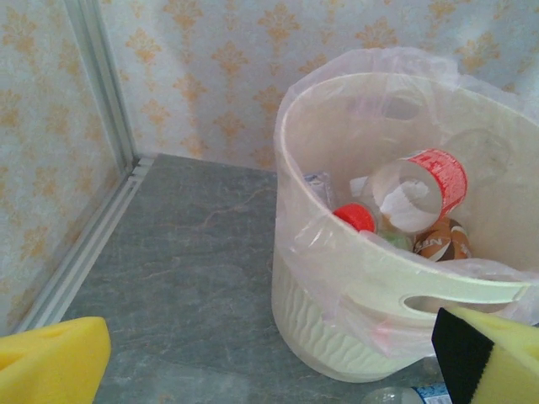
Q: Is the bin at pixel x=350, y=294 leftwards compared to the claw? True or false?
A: false
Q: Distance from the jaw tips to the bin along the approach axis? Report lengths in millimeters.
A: 114 millimeters
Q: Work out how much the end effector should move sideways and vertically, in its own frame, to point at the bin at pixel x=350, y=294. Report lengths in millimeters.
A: right: 57 millimeters / down: 88 millimeters
